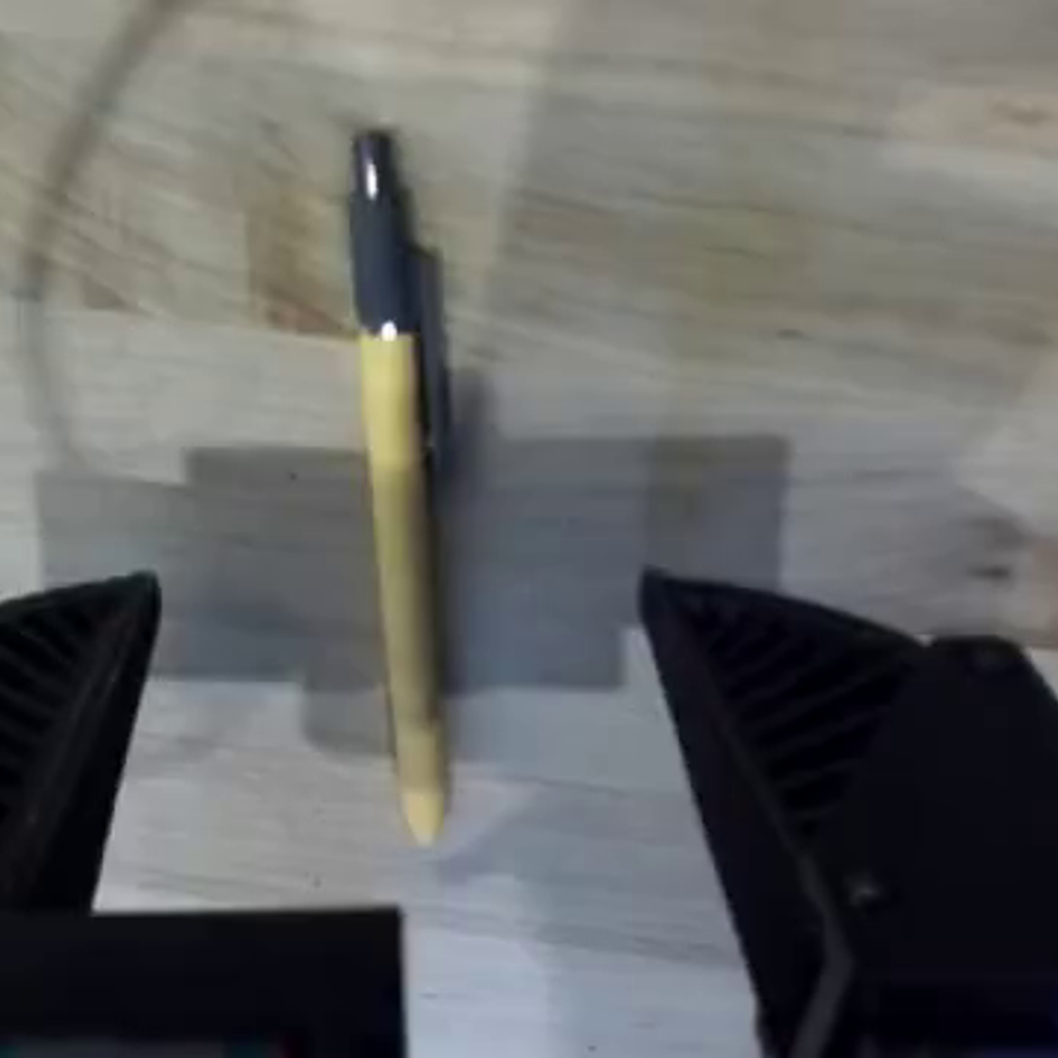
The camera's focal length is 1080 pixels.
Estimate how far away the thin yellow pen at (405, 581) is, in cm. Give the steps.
Physical size ≈ 14.4 cm
Endpoints: (376, 132), (423, 842)
Size in the image = √((423 − 376)² + (842 − 132)²) = 712 px
Distance = focal length × physical size / size in the image = 1080 × 14.4 / 712 = 21.8 cm
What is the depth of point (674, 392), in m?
0.198
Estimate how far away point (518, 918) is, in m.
0.247
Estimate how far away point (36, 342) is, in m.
0.204
